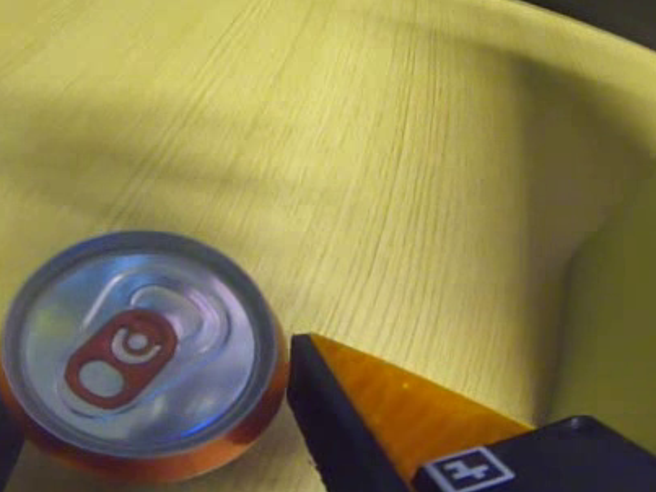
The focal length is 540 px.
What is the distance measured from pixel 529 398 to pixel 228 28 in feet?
1.05

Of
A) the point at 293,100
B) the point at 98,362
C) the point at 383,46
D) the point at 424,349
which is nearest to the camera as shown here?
the point at 98,362

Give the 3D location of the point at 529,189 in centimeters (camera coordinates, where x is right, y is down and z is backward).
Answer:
(12.4, -3.0, -30.1)

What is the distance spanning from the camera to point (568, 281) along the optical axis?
0.886 feet

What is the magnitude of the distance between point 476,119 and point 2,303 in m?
0.29

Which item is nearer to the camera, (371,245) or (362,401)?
(362,401)

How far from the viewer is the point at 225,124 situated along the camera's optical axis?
0.920 feet

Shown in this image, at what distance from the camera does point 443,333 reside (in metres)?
0.24

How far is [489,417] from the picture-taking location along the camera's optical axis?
4.57 inches

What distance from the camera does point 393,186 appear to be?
280 mm

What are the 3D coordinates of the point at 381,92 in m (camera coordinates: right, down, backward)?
(0.038, -0.107, -0.321)

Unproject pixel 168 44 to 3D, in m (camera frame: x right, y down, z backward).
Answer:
(-0.101, -0.150, -0.310)

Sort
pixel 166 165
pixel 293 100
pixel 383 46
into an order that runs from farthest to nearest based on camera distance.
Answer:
pixel 383 46, pixel 293 100, pixel 166 165

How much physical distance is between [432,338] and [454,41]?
0.26 meters

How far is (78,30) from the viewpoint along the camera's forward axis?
0.30 m

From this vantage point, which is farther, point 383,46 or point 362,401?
point 383,46

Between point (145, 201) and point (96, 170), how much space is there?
0.114ft

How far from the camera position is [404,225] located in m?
0.27

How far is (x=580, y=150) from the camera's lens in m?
0.33

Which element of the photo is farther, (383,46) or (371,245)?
(383,46)

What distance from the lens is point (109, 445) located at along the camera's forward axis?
9.2 cm

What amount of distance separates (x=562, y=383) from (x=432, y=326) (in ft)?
0.27

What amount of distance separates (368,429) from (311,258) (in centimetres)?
14.1
